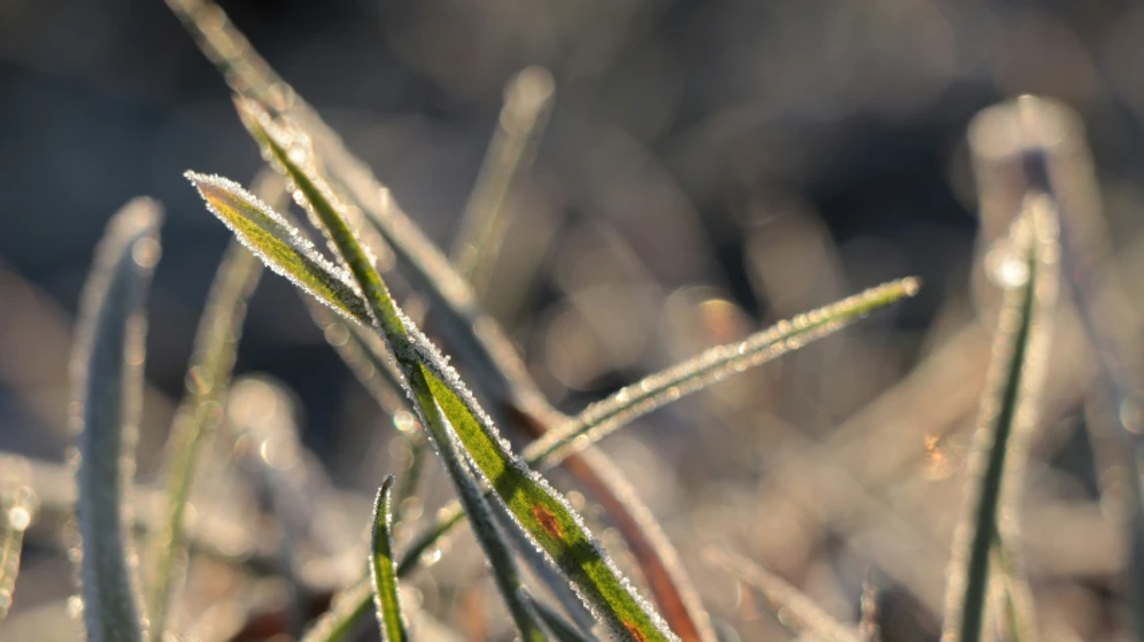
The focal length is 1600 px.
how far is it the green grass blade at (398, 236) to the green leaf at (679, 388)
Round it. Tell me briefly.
Roughly 3cm in a straight line.
